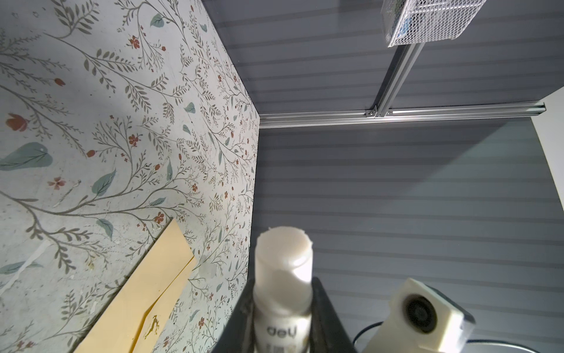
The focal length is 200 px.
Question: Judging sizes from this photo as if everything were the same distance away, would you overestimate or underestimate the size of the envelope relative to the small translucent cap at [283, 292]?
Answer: Underestimate

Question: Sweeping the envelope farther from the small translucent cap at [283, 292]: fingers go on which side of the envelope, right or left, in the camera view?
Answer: Right

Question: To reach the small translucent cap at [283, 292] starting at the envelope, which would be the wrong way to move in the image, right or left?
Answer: Left

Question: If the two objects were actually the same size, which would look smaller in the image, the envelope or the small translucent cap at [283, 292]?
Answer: The envelope

